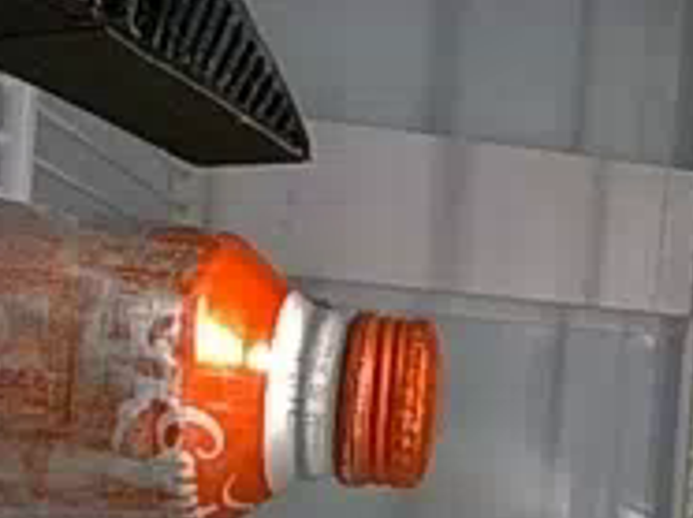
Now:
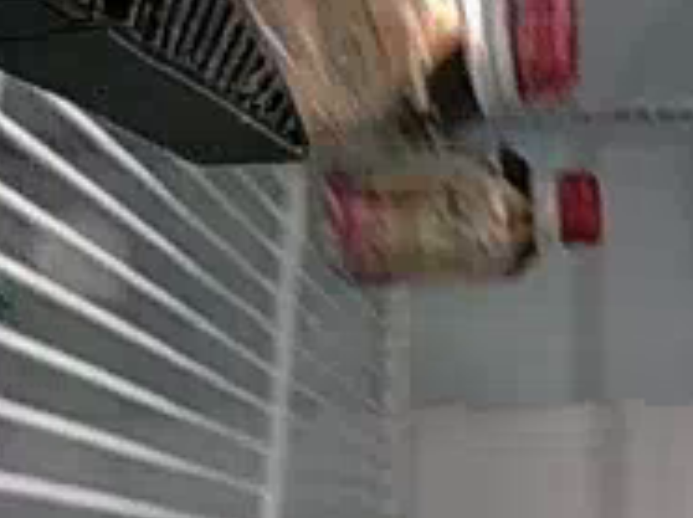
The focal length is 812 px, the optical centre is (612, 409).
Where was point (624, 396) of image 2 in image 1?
[473, 133]
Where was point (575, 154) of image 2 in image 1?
out of view
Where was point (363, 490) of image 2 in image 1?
[144, 192]
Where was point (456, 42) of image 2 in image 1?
out of view
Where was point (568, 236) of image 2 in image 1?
out of view
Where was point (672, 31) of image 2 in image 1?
out of view
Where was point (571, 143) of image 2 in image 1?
out of view
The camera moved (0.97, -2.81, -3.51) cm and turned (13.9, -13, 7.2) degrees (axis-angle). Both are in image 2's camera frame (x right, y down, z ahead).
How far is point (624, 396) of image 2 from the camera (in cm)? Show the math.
In image 1: (473, 133)
Lens distortion: small
Corrected for the turn = (473, 133) rotated by (-13.9, 13, -7.2) degrees = (642, 349)
Parallax in y = 349 - 396 = -47 px
Pixels from centre = 349 - 409 = -60 px
Depth = (focal length * move down - pixels from centre * move ahead) / parallax = (812 * (-2.81) - (-60) * (-3.51)) / (-47) = (-2281.72 - 210.6) / (-47) = -2492.32 / (-47) = 53.0 cm
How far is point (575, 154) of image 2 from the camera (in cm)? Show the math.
In image 1: out of view, so can't triangulate
Depth ≈ 55.8 cm
